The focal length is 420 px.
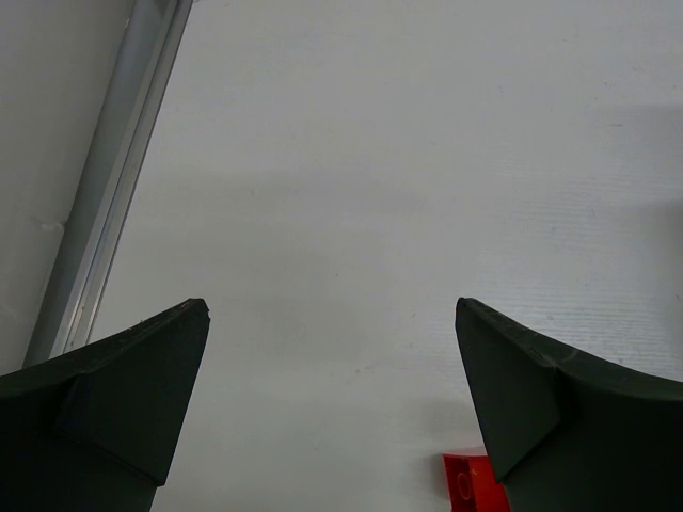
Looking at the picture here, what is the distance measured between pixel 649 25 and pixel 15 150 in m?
0.56

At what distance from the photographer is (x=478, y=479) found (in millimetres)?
210

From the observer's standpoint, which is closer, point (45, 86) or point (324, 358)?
point (324, 358)

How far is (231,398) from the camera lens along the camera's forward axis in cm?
28.1

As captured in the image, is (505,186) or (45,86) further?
(45,86)

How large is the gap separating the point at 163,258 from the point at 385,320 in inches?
6.96

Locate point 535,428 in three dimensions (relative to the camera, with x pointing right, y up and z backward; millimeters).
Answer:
(41, -36, -89)

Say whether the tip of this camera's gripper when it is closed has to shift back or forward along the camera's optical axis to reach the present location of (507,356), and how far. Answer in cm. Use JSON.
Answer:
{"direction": "back", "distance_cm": 4.6}

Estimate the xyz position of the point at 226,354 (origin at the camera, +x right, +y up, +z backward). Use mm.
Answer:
(-83, -65, -292)

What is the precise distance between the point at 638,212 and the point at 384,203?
0.19 metres

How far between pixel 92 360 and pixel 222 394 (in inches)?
8.12

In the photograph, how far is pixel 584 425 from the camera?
0.232ft

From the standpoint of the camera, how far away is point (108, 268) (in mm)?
325

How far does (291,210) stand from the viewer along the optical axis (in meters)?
0.33

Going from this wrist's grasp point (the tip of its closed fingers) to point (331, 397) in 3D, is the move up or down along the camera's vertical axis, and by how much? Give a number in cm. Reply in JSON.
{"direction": "down", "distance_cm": 7.4}

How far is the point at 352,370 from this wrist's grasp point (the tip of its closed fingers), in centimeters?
14.6

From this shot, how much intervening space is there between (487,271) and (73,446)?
0.898 ft

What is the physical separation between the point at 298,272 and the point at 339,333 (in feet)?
0.18

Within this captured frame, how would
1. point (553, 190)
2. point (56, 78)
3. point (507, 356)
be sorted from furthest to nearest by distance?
point (56, 78) → point (553, 190) → point (507, 356)

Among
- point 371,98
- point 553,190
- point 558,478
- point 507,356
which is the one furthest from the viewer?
point 371,98

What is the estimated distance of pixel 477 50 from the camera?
37.8cm

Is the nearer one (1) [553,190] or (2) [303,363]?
(2) [303,363]

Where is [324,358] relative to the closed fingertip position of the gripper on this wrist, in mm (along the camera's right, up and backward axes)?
(-8, -50, -138)

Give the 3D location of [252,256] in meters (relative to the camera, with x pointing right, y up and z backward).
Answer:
(-0.070, 0.004, -0.318)

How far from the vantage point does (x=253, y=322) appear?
30.0 cm

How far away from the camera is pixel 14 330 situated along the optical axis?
0.35m

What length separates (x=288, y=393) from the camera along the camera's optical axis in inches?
11.05
